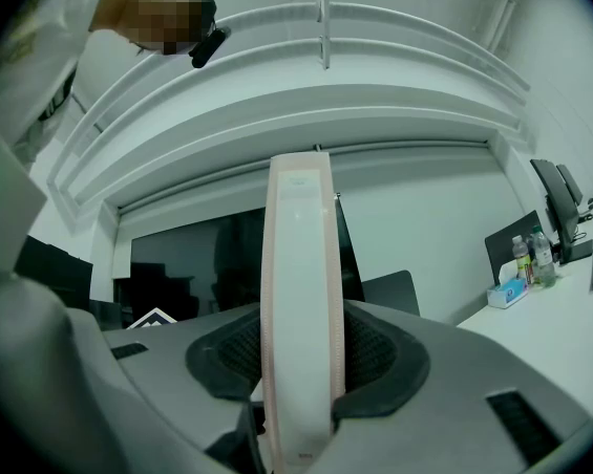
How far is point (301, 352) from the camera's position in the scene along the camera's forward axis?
72mm

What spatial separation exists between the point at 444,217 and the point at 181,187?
1.660m

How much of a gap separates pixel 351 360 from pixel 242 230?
0.308 metres

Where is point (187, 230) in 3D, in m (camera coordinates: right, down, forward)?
(-0.268, -0.013, 0.351)

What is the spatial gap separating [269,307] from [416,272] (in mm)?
813

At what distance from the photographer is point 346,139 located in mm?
830

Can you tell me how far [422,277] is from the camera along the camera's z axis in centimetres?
62.2

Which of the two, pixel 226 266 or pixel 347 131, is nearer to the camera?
pixel 226 266

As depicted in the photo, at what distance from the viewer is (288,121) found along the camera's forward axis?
726 mm

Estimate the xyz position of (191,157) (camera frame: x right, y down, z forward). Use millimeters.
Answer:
(-630, -454, 783)

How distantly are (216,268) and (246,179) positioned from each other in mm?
728

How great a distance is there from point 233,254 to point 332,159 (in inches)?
31.93

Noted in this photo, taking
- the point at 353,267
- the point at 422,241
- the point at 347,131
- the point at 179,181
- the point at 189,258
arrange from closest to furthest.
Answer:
the point at 353,267 < the point at 189,258 < the point at 422,241 < the point at 347,131 < the point at 179,181

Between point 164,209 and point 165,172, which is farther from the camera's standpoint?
point 164,209

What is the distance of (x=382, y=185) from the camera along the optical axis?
0.775m

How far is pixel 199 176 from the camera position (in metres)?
0.924

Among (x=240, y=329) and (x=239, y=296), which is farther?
(x=239, y=296)

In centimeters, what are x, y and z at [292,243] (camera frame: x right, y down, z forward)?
(-0.2, 0.4, 9.2)

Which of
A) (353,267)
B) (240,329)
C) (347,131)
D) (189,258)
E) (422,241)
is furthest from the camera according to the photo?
(347,131)

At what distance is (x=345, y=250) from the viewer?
0.301 m

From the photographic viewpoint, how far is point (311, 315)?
0.078 meters

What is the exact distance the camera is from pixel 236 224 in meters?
0.340
